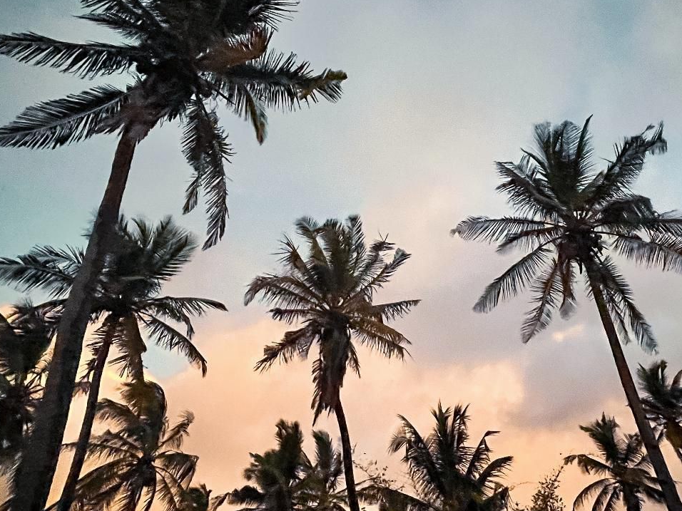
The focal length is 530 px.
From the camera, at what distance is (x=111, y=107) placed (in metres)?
10.0

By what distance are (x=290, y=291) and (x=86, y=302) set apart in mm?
11712

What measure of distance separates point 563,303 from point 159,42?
1338 centimetres

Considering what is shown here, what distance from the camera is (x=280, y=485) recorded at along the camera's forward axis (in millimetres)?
24445

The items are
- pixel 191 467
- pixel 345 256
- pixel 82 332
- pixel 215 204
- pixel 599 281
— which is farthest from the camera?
pixel 191 467

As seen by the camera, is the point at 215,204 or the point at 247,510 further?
the point at 247,510

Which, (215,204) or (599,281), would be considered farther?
(599,281)

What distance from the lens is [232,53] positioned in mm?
9068

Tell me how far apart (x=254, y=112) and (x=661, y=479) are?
41.6ft

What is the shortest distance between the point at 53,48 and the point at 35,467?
676cm

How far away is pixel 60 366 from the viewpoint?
7.07 metres

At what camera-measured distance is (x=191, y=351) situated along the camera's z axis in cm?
1886

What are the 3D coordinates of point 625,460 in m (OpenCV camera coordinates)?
(15.34, 11.01, 26.98)

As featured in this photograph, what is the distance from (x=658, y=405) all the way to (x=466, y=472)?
13.8 metres

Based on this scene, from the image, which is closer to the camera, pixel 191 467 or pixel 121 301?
pixel 121 301

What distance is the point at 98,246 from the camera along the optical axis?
7.98 metres

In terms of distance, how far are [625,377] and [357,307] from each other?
8844 millimetres

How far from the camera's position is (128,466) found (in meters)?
24.1

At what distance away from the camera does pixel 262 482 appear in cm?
2540

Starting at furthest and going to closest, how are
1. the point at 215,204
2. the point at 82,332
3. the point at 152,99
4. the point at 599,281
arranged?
the point at 599,281 > the point at 215,204 > the point at 152,99 > the point at 82,332

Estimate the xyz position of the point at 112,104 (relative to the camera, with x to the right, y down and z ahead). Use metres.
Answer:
(-3.99, -2.70, 9.98)

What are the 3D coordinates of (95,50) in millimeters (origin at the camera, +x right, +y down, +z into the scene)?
(-4058, -3478, 9480)

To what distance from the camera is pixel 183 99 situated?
385 inches
